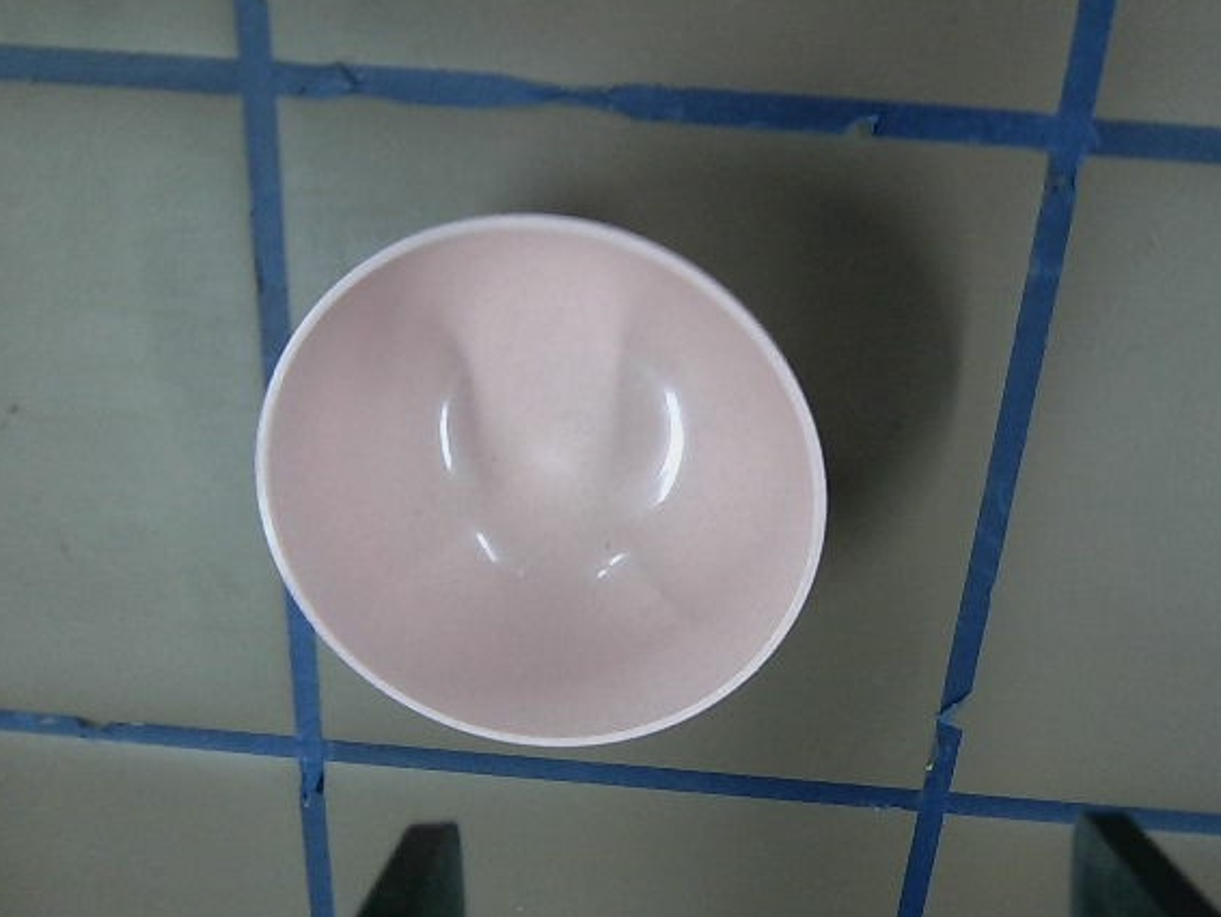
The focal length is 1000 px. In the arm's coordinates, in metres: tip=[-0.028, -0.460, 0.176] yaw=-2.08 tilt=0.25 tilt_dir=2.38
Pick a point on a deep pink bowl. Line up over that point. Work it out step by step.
Deep pink bowl: at (540, 480)
Going straight down, the gripper lands at: (757, 525)
Gap right in the image: about -0.073 m
Gap up in the image: about -0.001 m
Image right, in the arm's axes = (cos(yaw), sin(yaw)) = (cos(-2.08), sin(-2.08)) = (-0.487, -0.873)
Image up, in the arm's axes = (-sin(yaw), cos(yaw)) = (0.873, -0.487)
Move = gap right * image right + gap up * image up = -0.073 * (-0.487, -0.873) + (-0.001) * (0.873, -0.487) = (0.035, 0.064) m
Goal = tip + move = (-0.028, -0.460) + (0.035, 0.064) = (0.007, -0.396) m
Length of the move = sqrt(0.035^2 + 0.064^2) = 0.073 m
Lined up before moving (within 0.02 m)? 0.073 >= 0.02, so no
